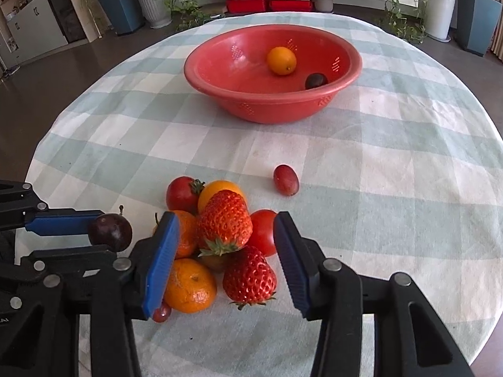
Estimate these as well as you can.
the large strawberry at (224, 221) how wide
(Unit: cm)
Around 3.1 centimeters.
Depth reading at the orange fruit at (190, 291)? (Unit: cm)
Around 13.6 centimeters.
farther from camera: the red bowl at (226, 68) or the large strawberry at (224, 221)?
The red bowl.
